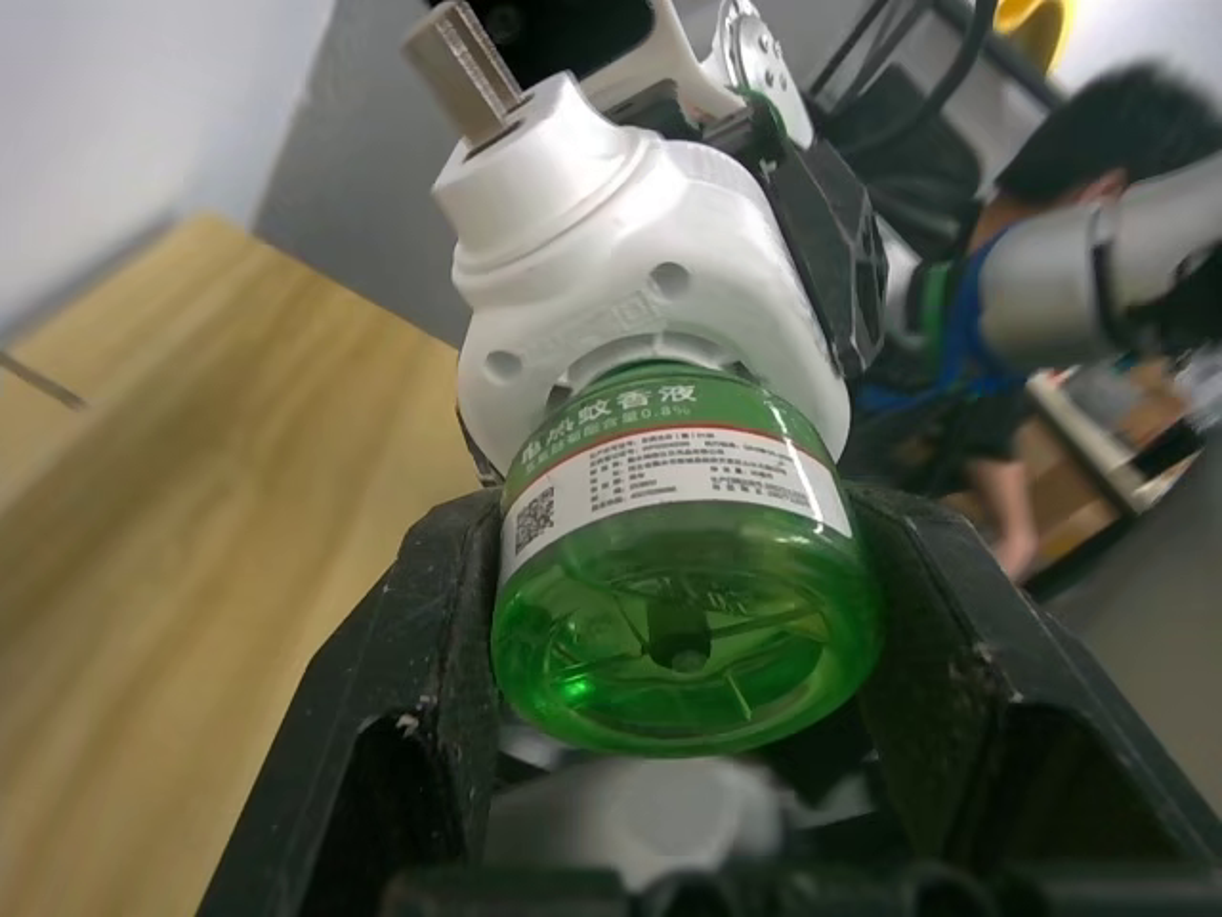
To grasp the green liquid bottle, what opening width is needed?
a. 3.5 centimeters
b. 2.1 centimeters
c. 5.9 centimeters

a

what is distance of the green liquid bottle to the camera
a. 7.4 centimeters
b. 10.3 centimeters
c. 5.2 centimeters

a

